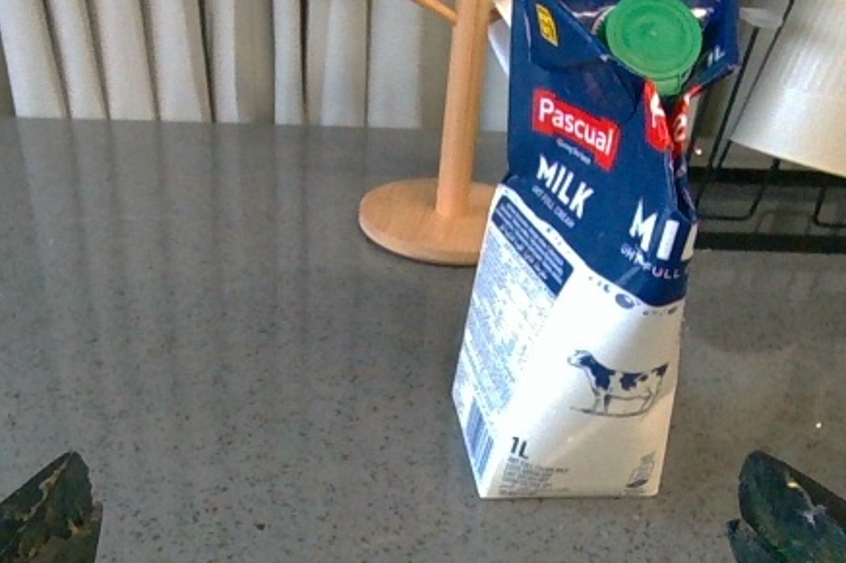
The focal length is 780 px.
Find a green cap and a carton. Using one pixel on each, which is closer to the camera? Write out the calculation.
Green cap: at (653, 33), depth ≈ 23.7 cm
Carton: at (572, 339), depth ≈ 26.6 cm
Comparison: 23.7 < 26.6
Answer: green cap
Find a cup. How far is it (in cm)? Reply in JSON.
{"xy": [829, 86], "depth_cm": 46.4}
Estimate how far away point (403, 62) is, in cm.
71.2
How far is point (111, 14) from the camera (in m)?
0.697
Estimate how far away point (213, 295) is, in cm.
46.0
